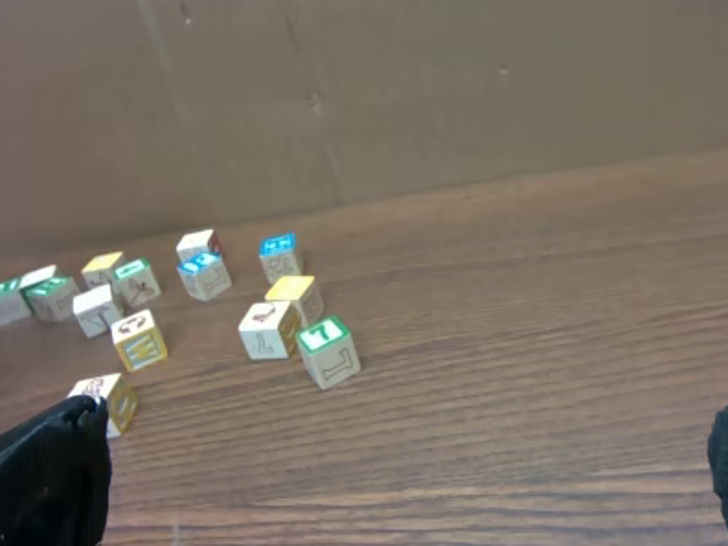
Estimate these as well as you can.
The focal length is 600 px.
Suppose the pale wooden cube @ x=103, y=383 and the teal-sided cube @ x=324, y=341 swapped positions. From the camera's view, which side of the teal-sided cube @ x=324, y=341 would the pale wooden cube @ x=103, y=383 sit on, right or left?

right

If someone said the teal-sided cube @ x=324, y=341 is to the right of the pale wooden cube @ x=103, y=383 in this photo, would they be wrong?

no

